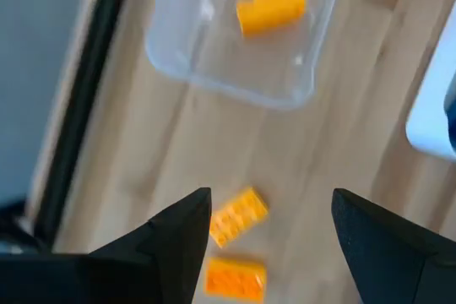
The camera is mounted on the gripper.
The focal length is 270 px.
Going 90 mm along the direction the fingers point: short of the yellow-orange block at (236, 278) still?
yep
Where does the yellow-orange block at (236, 278) sit laterally compared with the fingertips?
left: 28 mm
How do I reposition the tool tip sideways and up or down so it's aimed at the orange block at (262, 13)?
left: 1 mm / up: 92 mm
